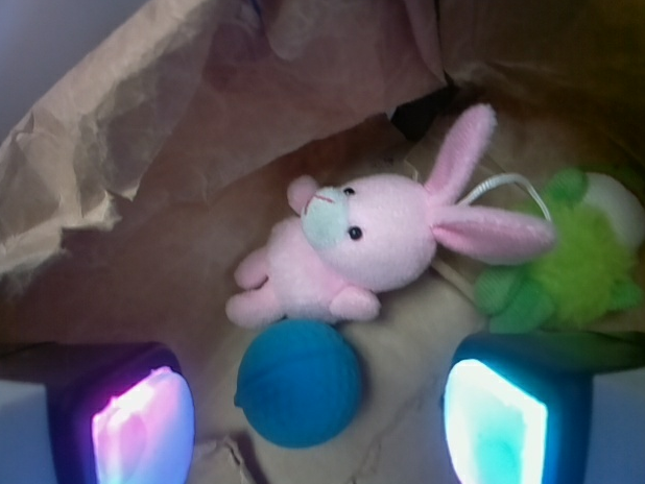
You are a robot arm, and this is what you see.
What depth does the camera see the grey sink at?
I don't see the grey sink anywhere in the frame.
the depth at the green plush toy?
Looks like 102 mm.
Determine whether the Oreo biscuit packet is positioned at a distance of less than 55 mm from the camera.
I'd need a view that shows the Oreo biscuit packet, and this one doesn't.
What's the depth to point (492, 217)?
Looks like 86 mm.
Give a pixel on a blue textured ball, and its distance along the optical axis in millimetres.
(300, 383), 99 mm
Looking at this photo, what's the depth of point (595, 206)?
About 105 mm from the camera.
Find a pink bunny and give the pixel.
(355, 247)
